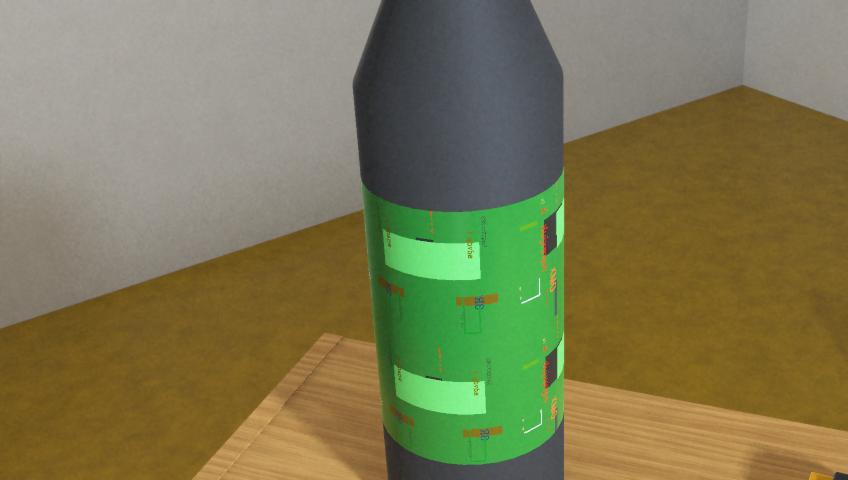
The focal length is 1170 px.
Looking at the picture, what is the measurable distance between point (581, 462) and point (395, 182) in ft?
0.58

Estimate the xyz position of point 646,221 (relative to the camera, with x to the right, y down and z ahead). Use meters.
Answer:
(0.722, -0.060, 3.800)

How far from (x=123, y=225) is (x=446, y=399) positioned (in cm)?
321.7

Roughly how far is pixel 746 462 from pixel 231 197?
3282mm

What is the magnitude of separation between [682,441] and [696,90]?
4342mm

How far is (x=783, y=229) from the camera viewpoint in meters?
3.70

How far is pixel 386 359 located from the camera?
17.97 inches

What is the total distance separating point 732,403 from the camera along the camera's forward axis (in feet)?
9.53

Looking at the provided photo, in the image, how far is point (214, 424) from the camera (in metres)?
2.95

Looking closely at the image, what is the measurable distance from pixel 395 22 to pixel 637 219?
3.49 m

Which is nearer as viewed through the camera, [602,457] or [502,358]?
[502,358]

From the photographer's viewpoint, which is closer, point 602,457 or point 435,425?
point 435,425

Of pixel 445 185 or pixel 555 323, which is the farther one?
pixel 555 323

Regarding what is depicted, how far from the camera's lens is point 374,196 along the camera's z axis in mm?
422

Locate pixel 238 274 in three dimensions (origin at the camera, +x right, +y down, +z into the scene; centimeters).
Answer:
(-57.6, 10.7, 363.9)

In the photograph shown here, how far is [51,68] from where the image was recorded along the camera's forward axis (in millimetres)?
3233

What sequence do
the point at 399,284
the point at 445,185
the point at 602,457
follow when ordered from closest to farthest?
the point at 445,185, the point at 399,284, the point at 602,457

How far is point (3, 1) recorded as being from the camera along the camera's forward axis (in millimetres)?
3098

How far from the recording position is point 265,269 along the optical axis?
12.001ft

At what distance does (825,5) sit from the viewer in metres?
4.37

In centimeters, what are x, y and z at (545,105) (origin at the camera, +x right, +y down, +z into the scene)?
(4.2, -4.6, 40.3)

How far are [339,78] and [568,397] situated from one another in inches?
128.68

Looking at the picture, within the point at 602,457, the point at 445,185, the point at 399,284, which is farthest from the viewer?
the point at 602,457
